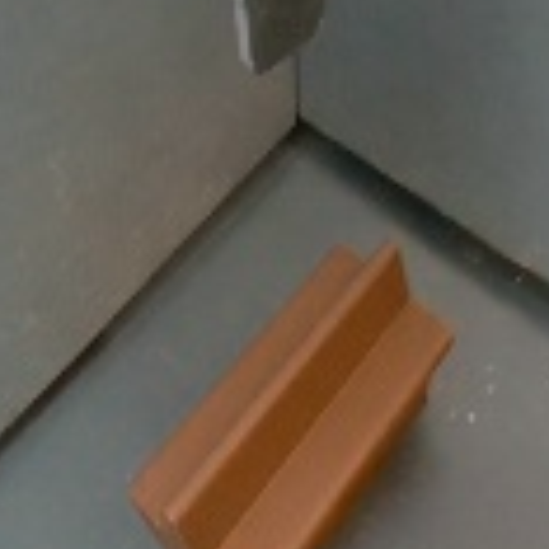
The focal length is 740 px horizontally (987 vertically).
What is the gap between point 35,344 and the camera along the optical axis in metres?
0.286

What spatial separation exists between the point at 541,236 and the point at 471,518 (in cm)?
9.2

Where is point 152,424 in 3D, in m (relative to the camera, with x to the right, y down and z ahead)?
(-0.045, 0.042, 0.281)

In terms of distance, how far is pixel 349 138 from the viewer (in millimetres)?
334

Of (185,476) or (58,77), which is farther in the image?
(58,77)

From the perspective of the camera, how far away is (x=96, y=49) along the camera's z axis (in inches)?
11.98

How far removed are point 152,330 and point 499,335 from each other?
13.9 cm

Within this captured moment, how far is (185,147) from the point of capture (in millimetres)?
320

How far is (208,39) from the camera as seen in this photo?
328 mm

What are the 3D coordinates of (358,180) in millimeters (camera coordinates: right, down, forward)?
(39, -32, 336)

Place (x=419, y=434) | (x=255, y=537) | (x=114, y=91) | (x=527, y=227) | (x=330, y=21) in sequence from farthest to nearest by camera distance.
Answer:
(x=330, y=21), (x=114, y=91), (x=527, y=227), (x=419, y=434), (x=255, y=537)

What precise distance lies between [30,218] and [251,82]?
0.347ft

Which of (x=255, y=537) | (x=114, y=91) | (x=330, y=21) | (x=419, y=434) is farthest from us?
(x=330, y=21)

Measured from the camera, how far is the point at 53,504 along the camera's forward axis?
0.269 metres

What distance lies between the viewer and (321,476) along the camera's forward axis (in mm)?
221

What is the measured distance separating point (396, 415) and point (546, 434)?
6.7 centimetres

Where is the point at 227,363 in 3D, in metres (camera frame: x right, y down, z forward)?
(-0.018, 0.026, 0.292)

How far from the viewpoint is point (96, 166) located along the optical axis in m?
0.301

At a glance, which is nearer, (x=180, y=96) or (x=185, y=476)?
(x=185, y=476)

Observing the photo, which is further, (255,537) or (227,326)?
(227,326)

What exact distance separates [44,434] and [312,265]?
115 mm

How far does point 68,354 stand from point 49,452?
0.094ft

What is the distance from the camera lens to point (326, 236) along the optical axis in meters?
0.321
